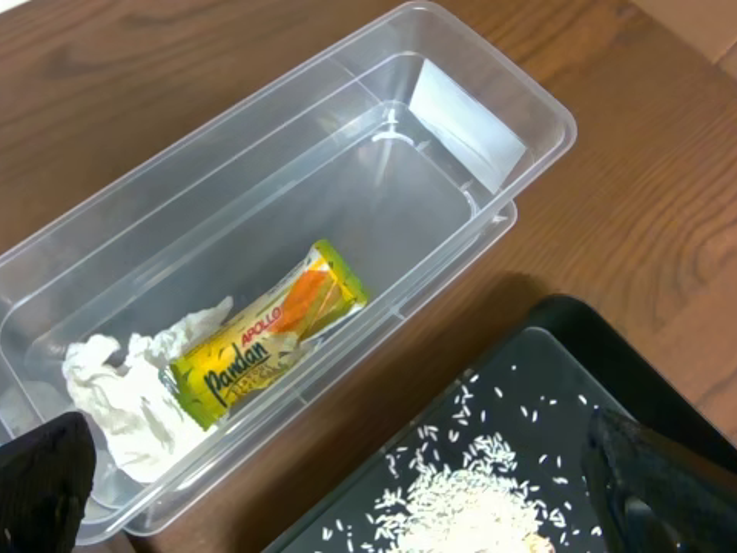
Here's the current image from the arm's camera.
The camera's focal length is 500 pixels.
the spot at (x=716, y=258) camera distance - 38.9 centimetres
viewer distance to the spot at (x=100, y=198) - 23.2 centimetres
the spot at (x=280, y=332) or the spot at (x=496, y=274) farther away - the spot at (x=496, y=274)
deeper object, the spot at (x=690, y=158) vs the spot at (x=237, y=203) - the spot at (x=690, y=158)
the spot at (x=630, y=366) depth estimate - 30.9 centimetres
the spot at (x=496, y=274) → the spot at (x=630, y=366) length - 10.0 centimetres
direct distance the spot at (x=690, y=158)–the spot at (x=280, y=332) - 35.9 centimetres
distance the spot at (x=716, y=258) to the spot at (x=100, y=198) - 41.9 centimetres
